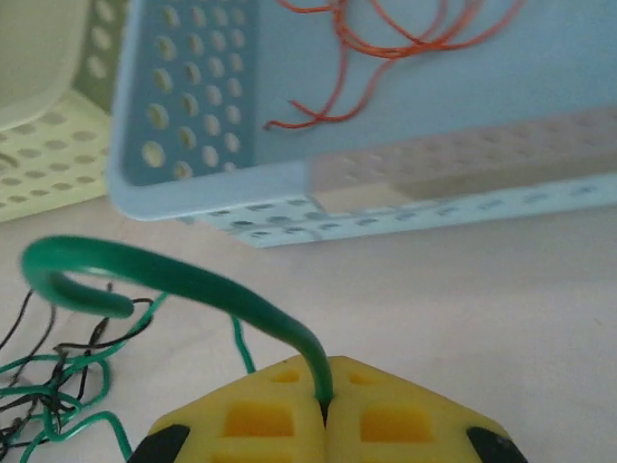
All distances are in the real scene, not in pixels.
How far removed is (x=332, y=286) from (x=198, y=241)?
0.236ft

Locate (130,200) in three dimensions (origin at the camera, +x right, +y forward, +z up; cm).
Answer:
(-5.0, 12.4, 0.9)

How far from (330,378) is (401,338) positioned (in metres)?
0.104

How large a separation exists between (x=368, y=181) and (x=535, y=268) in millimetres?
94

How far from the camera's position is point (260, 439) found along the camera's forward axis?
0.062 meters

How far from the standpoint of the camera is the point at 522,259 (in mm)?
161

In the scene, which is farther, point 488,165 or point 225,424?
point 488,165

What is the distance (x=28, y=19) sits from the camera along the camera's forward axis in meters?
0.319

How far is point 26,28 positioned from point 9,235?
0.530 ft

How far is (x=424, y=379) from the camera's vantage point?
6.31 inches

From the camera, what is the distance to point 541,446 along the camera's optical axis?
0.465 ft

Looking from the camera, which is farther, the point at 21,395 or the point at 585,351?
the point at 21,395

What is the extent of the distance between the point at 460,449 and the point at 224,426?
34 mm

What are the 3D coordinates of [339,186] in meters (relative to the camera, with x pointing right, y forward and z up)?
(0.007, 0.104, 0.011)

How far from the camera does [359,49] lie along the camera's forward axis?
0.673 feet

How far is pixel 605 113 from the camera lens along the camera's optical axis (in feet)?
0.288

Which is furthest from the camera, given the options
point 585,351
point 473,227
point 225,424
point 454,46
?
point 454,46

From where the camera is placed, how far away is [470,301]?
0.535 feet

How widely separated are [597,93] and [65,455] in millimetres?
276

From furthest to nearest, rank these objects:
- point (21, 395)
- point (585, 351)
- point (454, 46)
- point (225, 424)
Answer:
point (21, 395), point (454, 46), point (585, 351), point (225, 424)

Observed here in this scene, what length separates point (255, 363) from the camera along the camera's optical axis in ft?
0.606

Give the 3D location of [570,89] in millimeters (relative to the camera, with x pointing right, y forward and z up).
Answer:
(106, 171, 57)

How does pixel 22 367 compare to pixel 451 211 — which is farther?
pixel 22 367
